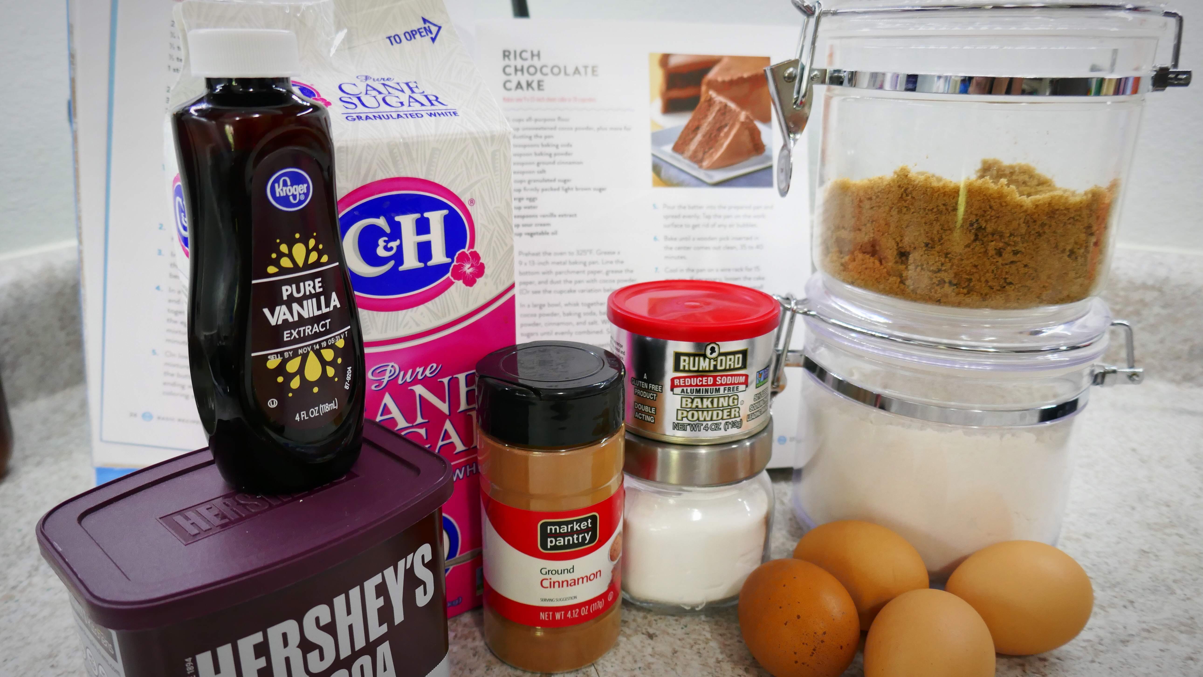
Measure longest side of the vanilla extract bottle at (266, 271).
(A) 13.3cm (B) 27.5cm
(A) 13.3cm
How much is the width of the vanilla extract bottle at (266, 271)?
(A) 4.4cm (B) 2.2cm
(A) 4.4cm
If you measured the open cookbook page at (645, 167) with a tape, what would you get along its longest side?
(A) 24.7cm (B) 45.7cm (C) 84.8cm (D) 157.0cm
(A) 24.7cm
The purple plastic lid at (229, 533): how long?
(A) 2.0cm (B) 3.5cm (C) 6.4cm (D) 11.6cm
(D) 11.6cm
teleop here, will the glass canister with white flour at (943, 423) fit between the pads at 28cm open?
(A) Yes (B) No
(A) Yes
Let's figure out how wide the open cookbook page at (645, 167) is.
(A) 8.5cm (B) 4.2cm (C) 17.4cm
(C) 17.4cm
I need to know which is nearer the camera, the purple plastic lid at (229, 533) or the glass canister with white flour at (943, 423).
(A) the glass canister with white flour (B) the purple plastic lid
(B) the purple plastic lid
